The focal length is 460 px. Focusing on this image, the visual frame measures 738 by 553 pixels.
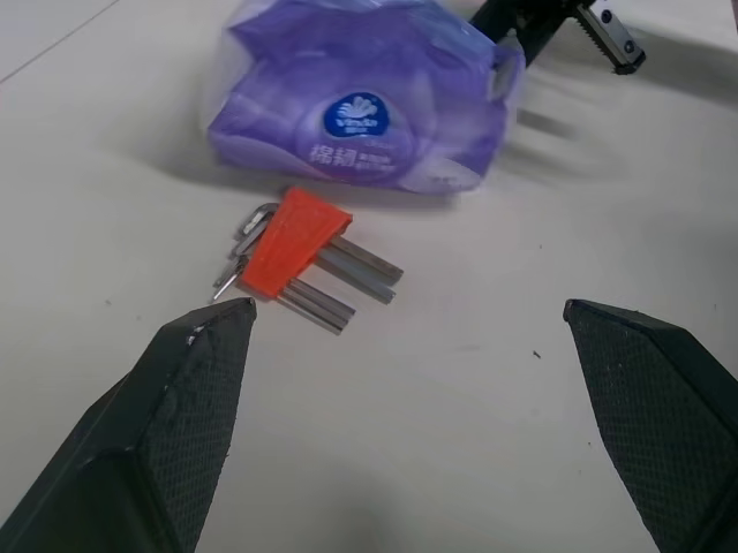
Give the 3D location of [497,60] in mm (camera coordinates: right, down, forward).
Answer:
(54, -92, 192)

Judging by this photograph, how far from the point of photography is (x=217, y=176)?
0.656 feet

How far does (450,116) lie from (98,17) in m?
0.209

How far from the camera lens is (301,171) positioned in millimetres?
193

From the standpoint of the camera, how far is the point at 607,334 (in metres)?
0.086

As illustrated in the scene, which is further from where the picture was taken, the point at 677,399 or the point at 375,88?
the point at 375,88

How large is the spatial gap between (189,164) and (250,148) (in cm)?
3.4

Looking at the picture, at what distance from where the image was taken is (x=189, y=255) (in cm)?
17.8

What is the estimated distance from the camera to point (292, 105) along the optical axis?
186 mm

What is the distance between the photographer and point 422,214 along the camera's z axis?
204 millimetres

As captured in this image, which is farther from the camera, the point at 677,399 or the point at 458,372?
the point at 458,372

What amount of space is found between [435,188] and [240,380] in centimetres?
13.8

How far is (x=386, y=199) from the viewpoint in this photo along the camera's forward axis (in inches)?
8.14

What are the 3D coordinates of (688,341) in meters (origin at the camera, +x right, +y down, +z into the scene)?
(0.052, 0.010, 0.073)

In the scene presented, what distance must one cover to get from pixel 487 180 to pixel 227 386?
174 millimetres

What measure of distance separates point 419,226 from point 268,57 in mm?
94

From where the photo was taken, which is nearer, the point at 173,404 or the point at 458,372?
the point at 173,404

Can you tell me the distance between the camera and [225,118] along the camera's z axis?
0.602 feet

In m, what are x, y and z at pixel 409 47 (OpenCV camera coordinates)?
(0.016, -0.095, 0.186)

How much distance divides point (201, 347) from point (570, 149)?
0.230 m

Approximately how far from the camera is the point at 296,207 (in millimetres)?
190
